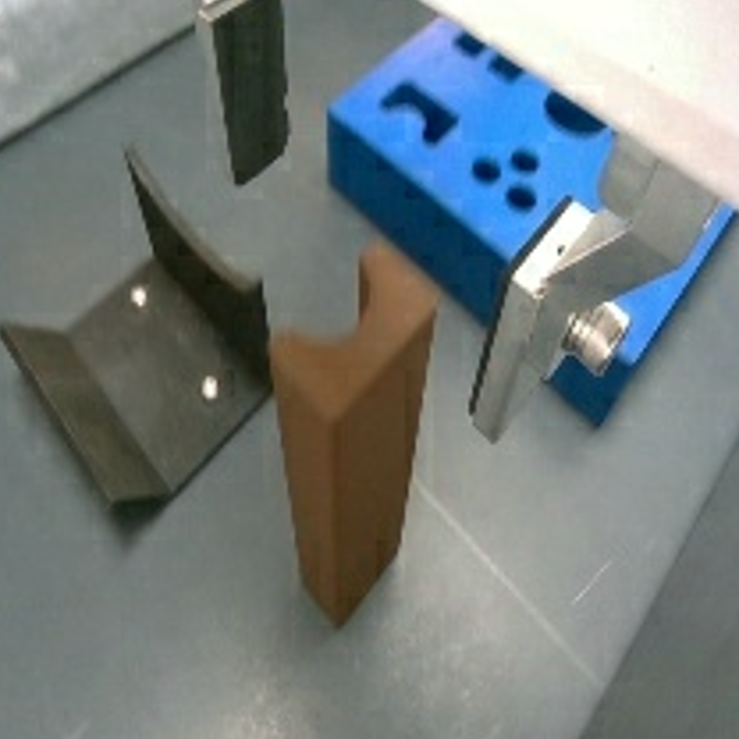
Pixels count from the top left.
Input: Depth estimate for the block seen at (428,175), please. Answer in mm.
Output: 349 mm
Input: What's the as-the-crow-flies distance from the block seen at (428,175) to the spot at pixel (55,484), in mm?
Output: 260 mm
Input: What is the true 3D distance from the spot at pixel (150,346) to the spot at pixel (399,115), in mm?
Output: 199 mm
Input: Determine whether the spot at pixel (612,723) is located at a distance greater than 100 mm from the camera.
Output: yep
Input: How much distance separates the camera from the spot at pixel (282,289), in mm?
Output: 370 mm
Input: Can you see whether the spot at pixel (406,1) or the spot at pixel (72,119) is farther from the camera?
Output: the spot at pixel (406,1)
